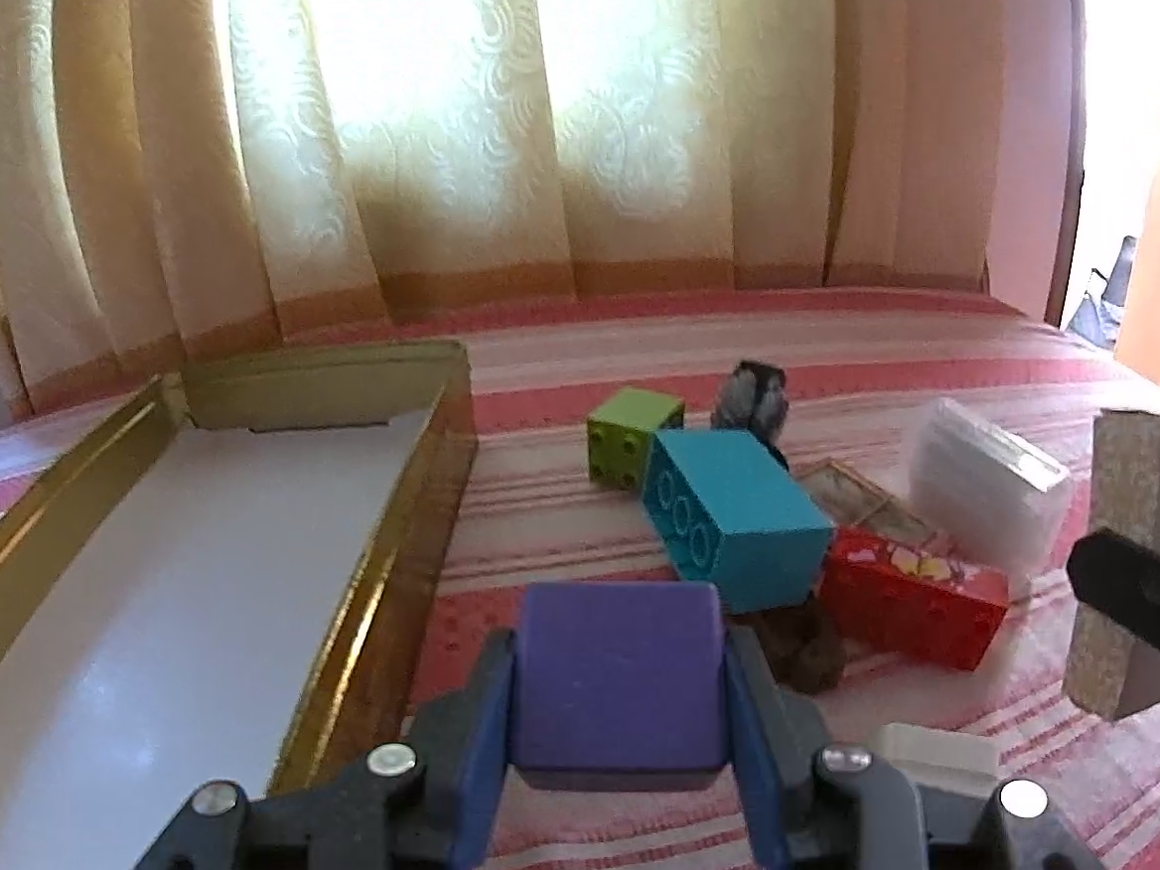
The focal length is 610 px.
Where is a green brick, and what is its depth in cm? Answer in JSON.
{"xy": [622, 427], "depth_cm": 25.4}
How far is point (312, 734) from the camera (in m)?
0.107
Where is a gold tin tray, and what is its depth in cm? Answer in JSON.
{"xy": [357, 682], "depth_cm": 13.2}
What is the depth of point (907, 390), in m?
0.366
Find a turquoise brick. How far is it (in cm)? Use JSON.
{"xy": [737, 525], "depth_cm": 16.9}
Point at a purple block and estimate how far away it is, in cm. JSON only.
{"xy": [616, 664], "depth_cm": 10.5}
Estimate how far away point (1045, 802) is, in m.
0.060
